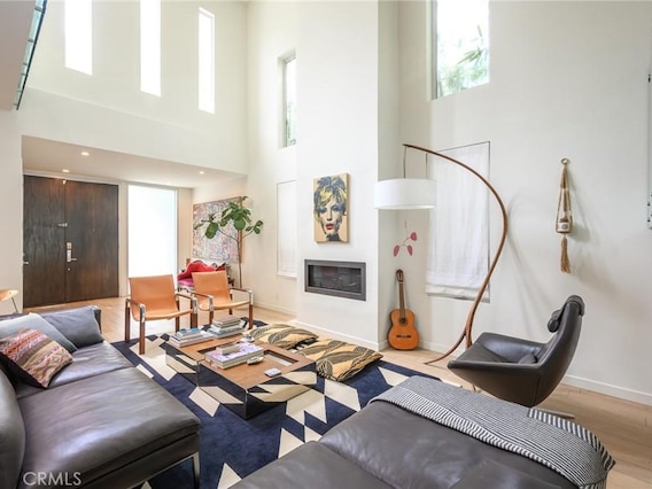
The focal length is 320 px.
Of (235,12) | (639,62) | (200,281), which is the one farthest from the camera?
(235,12)

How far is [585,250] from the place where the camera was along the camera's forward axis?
2.90 metres

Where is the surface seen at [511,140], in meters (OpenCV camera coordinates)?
(1.88, -1.06, 3.28)

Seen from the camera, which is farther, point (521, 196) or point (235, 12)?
point (235, 12)

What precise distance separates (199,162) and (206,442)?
4.73 meters

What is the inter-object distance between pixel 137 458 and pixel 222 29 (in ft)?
23.7

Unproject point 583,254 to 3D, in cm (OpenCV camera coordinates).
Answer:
(230, 9, 291)

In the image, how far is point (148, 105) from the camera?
515cm

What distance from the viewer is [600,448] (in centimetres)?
136

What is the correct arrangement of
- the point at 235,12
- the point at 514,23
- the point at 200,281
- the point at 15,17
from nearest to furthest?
1. the point at 15,17
2. the point at 514,23
3. the point at 200,281
4. the point at 235,12

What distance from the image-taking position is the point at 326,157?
14.4 ft

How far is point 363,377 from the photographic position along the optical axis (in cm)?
309

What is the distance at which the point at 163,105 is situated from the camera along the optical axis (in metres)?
5.34

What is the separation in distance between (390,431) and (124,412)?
128 cm

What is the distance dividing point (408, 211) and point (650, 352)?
248cm

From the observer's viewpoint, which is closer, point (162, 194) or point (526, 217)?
point (526, 217)

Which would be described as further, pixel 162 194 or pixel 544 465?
pixel 162 194

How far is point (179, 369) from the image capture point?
10.2 ft

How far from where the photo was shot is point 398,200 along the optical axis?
2.96 m

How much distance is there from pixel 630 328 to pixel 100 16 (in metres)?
7.52

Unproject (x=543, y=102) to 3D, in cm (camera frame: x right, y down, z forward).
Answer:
(208, -136, 310)

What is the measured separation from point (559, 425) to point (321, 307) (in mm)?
3254

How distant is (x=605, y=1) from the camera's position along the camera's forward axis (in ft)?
9.13
